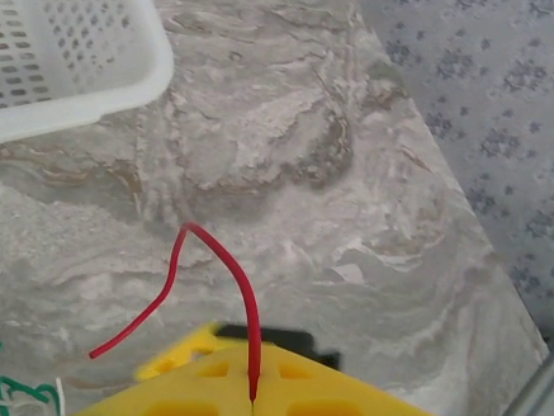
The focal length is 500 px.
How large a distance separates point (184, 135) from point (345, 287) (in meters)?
0.199

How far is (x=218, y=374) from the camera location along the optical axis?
0.082 metres

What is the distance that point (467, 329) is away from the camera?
1.757 ft

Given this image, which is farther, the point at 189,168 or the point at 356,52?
the point at 356,52

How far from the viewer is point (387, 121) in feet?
1.899

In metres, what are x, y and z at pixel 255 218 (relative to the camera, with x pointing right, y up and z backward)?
(-0.019, -0.009, -0.430)

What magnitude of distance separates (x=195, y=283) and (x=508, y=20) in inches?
18.68

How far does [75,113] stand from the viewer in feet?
0.836

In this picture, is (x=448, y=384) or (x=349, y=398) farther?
(x=448, y=384)

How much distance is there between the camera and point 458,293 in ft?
1.793

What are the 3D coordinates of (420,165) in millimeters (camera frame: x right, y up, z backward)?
(164, 50, -585)

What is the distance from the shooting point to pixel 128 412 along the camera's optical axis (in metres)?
0.067

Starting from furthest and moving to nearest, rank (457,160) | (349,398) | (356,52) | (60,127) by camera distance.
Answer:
1. (457,160)
2. (356,52)
3. (60,127)
4. (349,398)

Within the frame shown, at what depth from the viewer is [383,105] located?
58.3 cm

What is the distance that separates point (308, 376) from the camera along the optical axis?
8.0cm

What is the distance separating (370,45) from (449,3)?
11.4cm

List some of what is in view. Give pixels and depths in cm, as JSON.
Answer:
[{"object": "white basket", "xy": [88, 107], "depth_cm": 26.0}]

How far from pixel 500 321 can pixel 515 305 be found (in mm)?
41
